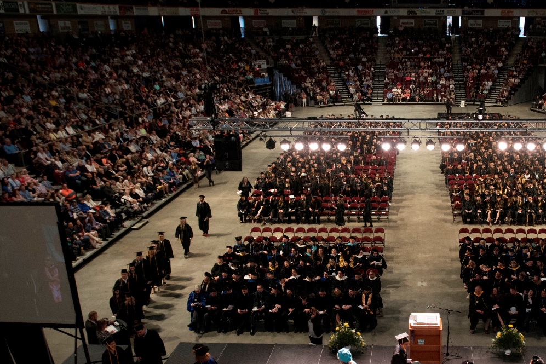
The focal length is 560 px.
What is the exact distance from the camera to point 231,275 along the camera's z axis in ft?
45.5

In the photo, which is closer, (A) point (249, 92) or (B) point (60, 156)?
(B) point (60, 156)

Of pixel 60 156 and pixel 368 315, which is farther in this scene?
pixel 60 156

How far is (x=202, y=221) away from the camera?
19392 mm

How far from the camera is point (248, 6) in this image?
46393 mm

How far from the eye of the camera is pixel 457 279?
14.8 metres

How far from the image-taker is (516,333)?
10.4 m

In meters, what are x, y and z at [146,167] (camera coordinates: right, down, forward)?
(-5.02, -0.51, 25.54)

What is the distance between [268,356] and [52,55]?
2515 cm

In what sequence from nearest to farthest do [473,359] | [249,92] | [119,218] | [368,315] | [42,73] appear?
[473,359]
[368,315]
[119,218]
[42,73]
[249,92]

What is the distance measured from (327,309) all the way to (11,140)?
14839mm

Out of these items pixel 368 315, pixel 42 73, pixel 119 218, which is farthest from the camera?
pixel 42 73

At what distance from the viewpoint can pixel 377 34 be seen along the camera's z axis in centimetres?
5207

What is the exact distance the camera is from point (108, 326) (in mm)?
12383

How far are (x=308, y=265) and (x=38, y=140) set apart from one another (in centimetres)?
1363

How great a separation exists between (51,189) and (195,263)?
248 inches

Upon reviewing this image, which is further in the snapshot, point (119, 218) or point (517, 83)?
point (517, 83)

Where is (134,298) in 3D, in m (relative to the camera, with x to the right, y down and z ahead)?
(-3.06, 2.72, 13.78)

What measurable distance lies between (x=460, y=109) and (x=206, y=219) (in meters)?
27.8

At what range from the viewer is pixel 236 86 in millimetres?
40647

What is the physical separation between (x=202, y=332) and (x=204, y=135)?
726 inches

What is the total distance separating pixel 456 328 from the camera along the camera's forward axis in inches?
489

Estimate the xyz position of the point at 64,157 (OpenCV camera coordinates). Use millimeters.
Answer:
(-7449, -763, 23524)
